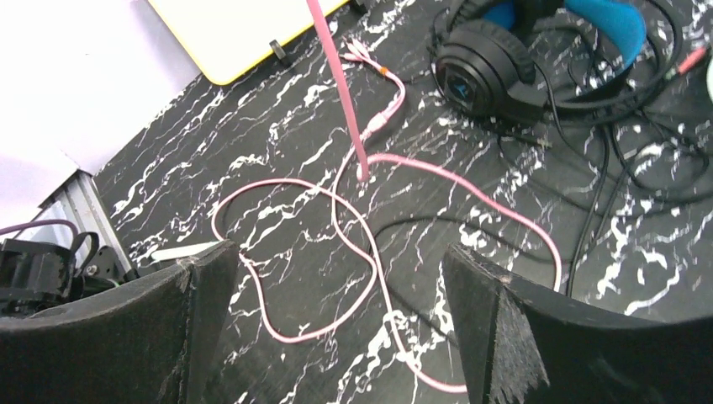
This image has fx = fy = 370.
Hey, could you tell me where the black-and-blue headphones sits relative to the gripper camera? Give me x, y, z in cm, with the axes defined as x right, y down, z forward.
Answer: (12.1, -13.6, 34.6)
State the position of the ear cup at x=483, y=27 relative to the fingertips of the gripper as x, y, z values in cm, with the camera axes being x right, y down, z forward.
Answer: (13.1, -19.1, 20.2)
